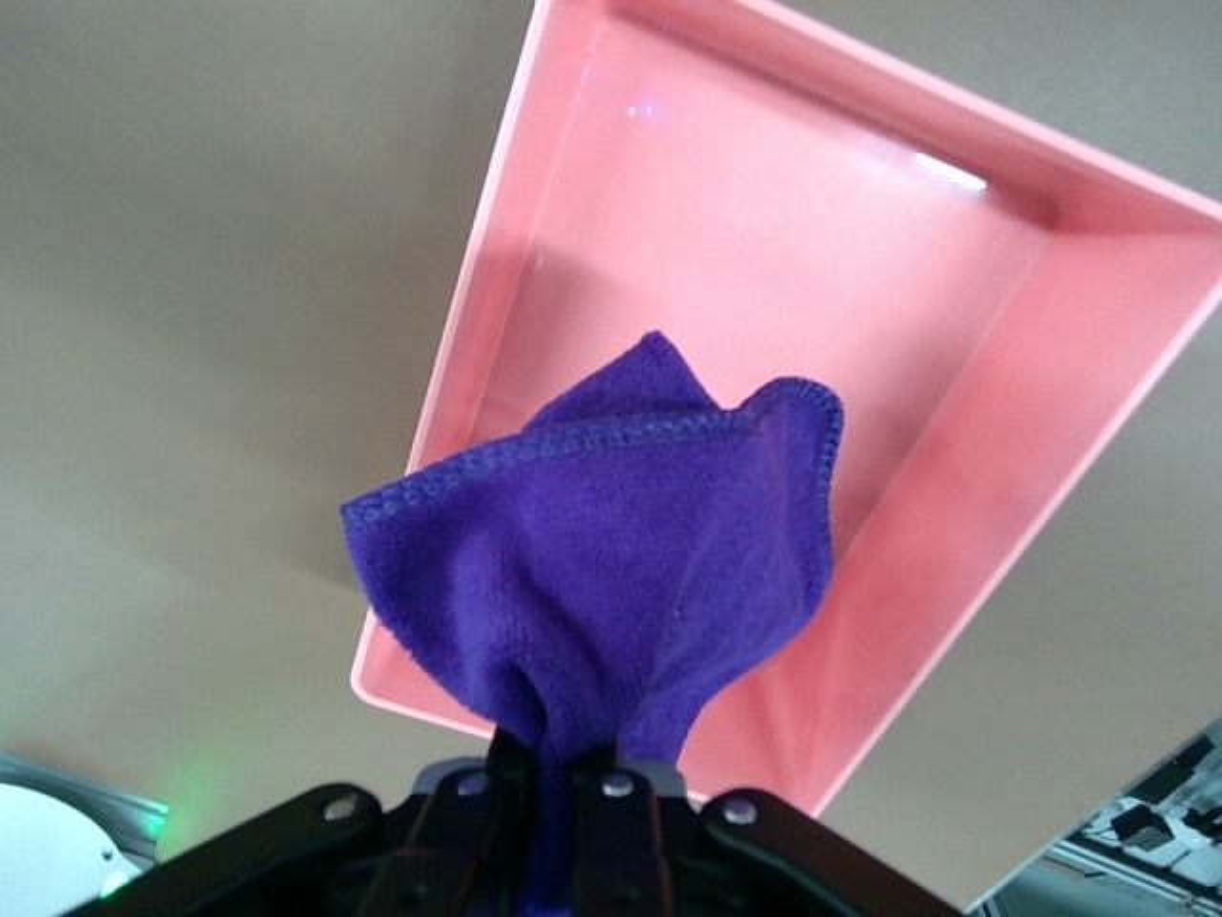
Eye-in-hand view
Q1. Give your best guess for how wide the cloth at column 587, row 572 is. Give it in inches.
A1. 3.0 in

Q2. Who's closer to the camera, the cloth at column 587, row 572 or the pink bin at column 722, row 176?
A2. the cloth

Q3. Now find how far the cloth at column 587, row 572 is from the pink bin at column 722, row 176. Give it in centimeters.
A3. 24.1 cm

